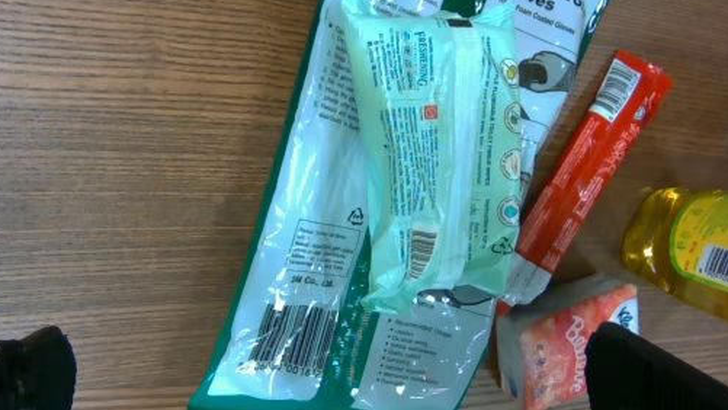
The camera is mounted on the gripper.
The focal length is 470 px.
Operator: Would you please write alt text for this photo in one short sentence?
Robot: A robot gripper's view of several packaged items and a bottle on a wooden surface.
Operator: What depth would a depth sensor at the camera report for the pale green wipes packet seen at (x=435, y=157)? Report lengths in cm. A rough figure will do. Digits only.
Robot: 18
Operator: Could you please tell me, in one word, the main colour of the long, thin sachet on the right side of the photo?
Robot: Red
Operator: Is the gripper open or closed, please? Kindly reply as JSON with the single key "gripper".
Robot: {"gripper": "open"}
